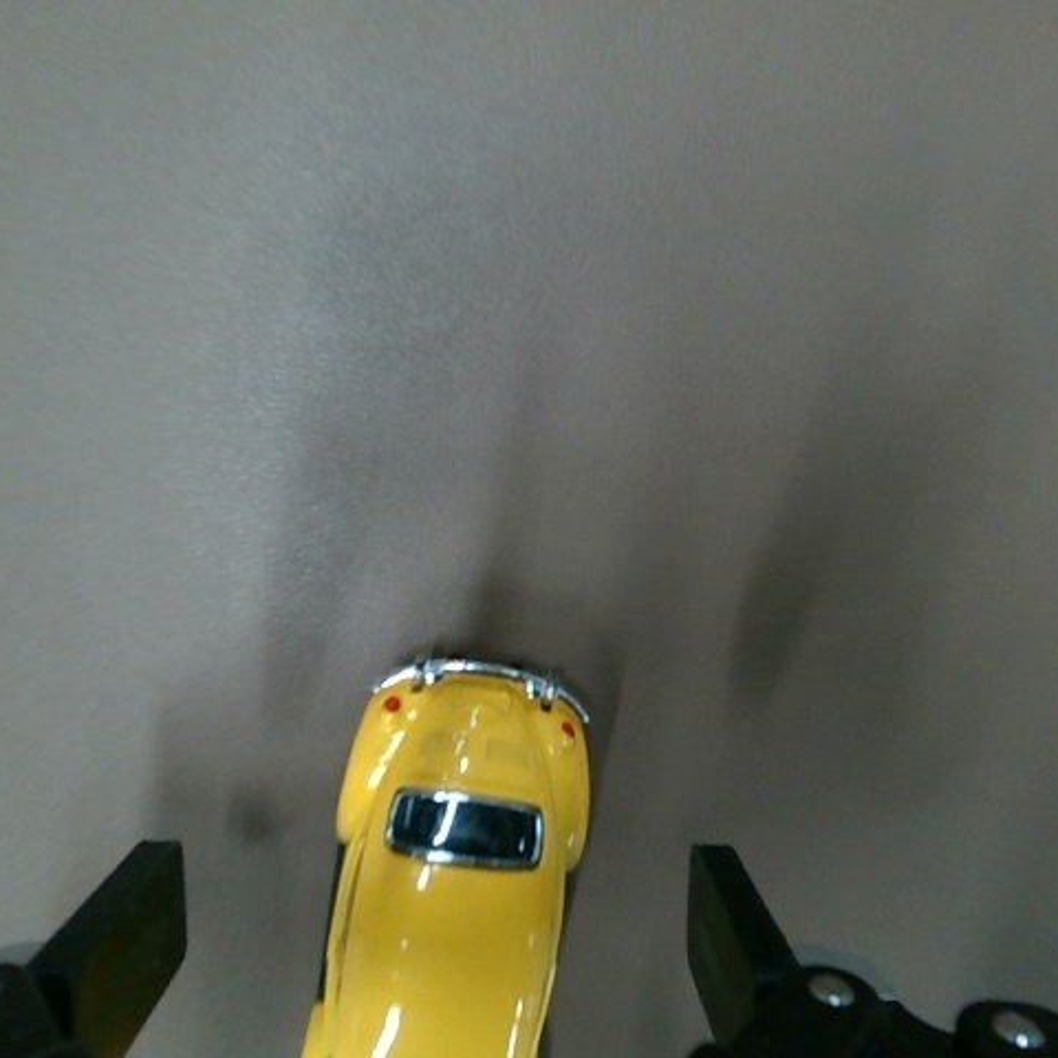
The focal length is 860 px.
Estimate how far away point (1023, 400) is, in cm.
16.4
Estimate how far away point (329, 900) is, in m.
0.18
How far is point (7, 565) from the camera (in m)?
0.17
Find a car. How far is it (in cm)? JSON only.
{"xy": [466, 792], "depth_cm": 14.2}
